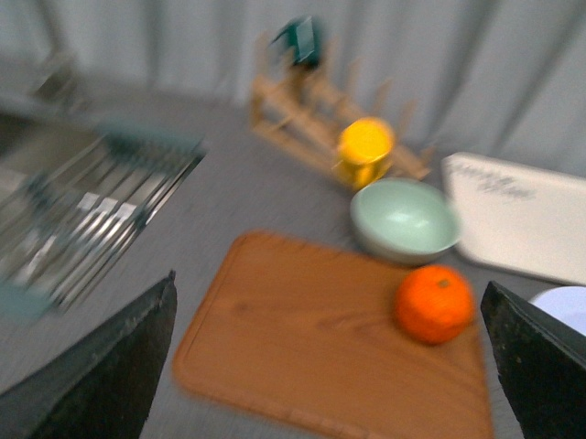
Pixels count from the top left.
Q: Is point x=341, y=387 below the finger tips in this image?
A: Yes.
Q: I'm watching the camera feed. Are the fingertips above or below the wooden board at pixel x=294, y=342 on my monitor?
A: In the camera image, the fingertips are above the wooden board at pixel x=294, y=342.
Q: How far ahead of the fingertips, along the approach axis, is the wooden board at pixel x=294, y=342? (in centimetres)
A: Something like 19.2cm.
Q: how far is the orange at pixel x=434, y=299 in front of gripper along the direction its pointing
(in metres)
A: Looks like 0.194m.
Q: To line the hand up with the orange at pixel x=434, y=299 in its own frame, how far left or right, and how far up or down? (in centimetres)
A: In the end effector's frame, pointing the fingers straight at the orange at pixel x=434, y=299 calls for a shift of 12.9cm right and 17.5cm down.
